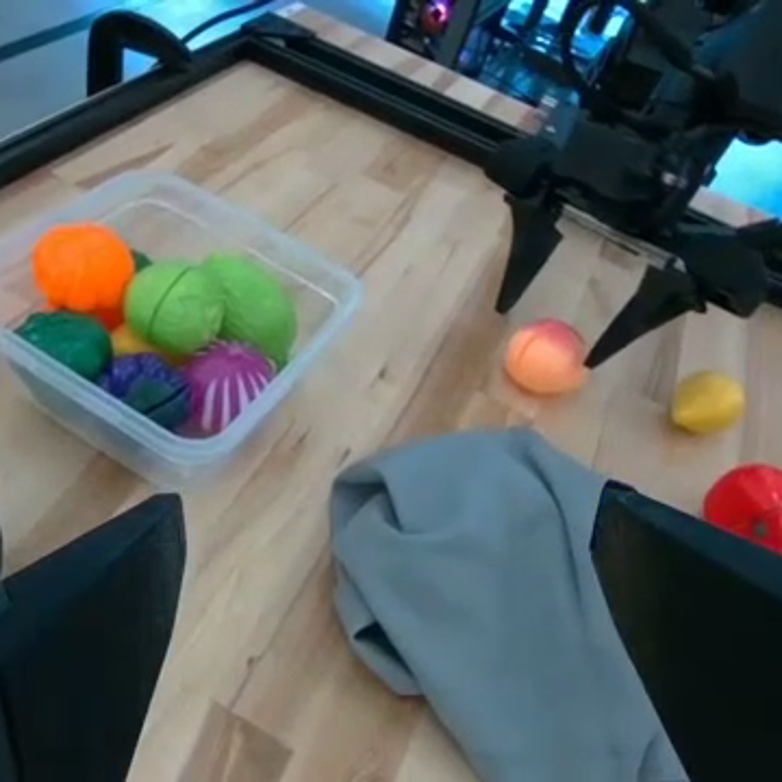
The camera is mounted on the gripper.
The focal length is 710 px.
[request] Tapping the peach-pink fruit seen at column 546, row 355 on its left edge sends it which way, toward the centre or away from the centre of the image?
[reply] Away from the centre
[request] If things can only be pushed rightward in the camera's view, which of the yellow lemon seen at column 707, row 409 or the ribbed orange toy fruit seen at column 83, row 259 should be pushed to widen the gap between them?
[reply] The yellow lemon
[request] Which way would a fan aimed from the yellow lemon at the peach-pink fruit seen at column 546, row 355 push the air, left or right as seen by the camera?
[reply] Left
